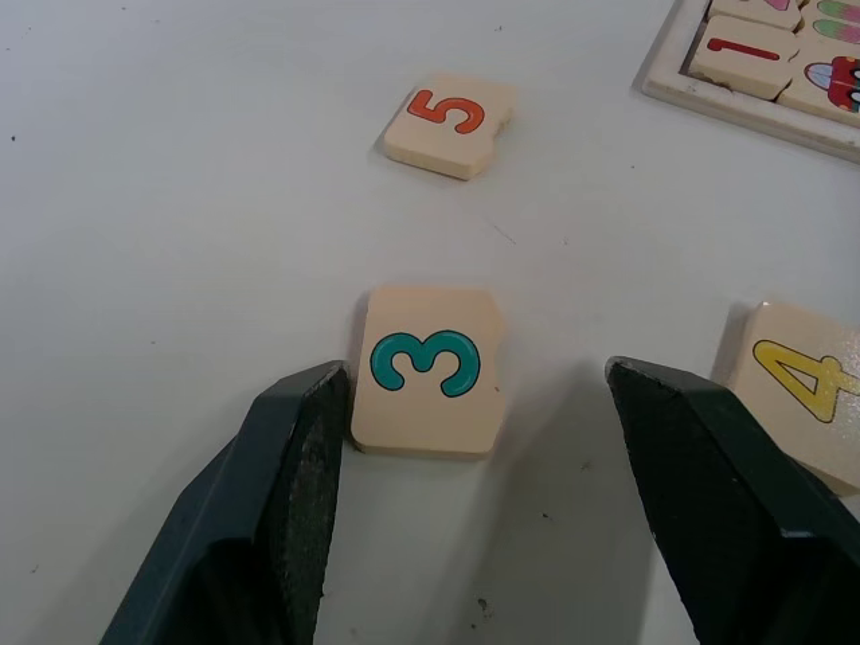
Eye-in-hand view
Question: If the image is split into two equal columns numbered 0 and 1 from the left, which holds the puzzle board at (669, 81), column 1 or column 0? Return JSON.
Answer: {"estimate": "column 1"}

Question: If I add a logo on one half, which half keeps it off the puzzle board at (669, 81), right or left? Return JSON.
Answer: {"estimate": "left"}

